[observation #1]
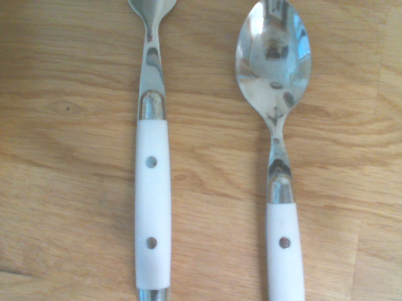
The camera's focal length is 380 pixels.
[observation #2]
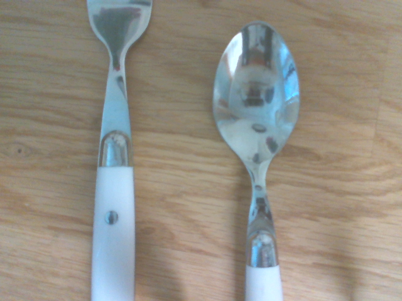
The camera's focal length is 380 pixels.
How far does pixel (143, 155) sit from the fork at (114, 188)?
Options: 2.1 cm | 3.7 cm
2.1 cm
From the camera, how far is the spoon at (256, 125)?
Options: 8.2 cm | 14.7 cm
14.7 cm
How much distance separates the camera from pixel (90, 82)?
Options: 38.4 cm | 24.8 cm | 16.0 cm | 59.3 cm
16.0 cm
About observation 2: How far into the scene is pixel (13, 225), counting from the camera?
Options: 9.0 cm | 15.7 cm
15.7 cm
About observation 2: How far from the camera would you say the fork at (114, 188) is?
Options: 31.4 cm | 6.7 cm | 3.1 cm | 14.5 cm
14.5 cm
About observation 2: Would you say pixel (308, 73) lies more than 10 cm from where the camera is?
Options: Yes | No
Yes
